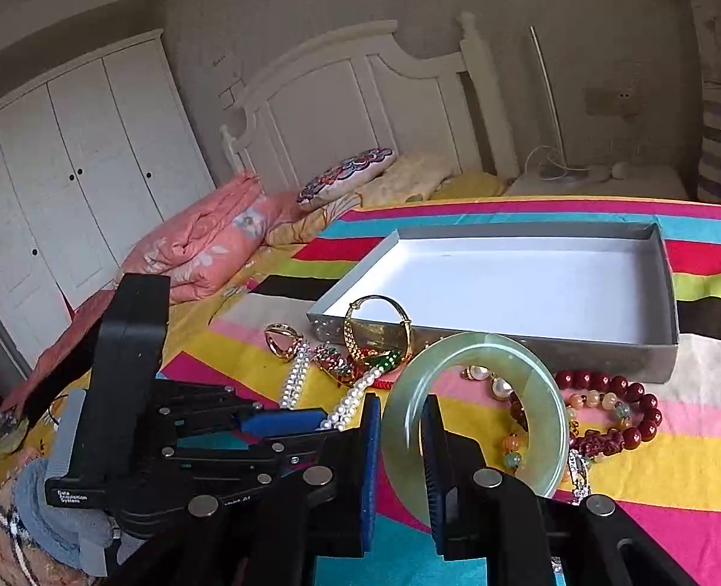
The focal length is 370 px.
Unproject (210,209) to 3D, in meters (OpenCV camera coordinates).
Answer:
(-0.543, -0.301, 1.222)

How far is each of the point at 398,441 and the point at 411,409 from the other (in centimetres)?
1.1

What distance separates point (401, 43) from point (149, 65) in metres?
1.858

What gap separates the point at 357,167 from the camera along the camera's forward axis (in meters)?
1.134

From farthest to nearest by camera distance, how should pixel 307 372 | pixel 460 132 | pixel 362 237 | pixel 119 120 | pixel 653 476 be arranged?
1. pixel 119 120
2. pixel 460 132
3. pixel 362 237
4. pixel 307 372
5. pixel 653 476

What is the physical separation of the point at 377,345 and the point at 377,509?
137 millimetres

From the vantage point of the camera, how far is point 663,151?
759 mm

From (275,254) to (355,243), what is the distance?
0.757 m

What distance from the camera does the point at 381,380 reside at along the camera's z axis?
0.263 m

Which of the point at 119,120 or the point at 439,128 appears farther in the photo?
the point at 119,120

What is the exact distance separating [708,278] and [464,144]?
3.534ft

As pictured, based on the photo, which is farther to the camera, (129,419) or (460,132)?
(460,132)

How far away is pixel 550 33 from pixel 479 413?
114.1 centimetres

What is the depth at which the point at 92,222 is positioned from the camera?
176.1cm

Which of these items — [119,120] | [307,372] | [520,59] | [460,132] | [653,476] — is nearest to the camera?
[653,476]

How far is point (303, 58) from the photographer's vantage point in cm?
131.0

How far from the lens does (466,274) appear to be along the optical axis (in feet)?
1.140

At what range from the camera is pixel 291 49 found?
4.294 feet

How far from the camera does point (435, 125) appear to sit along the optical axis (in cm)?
118.2

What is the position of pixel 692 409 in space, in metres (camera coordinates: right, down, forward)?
(0.188, 0.064, 0.137)

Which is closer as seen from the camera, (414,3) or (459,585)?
(459,585)

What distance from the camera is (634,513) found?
0.113 metres

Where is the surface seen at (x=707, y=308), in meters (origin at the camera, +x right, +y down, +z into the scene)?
(0.257, 0.007, 0.182)
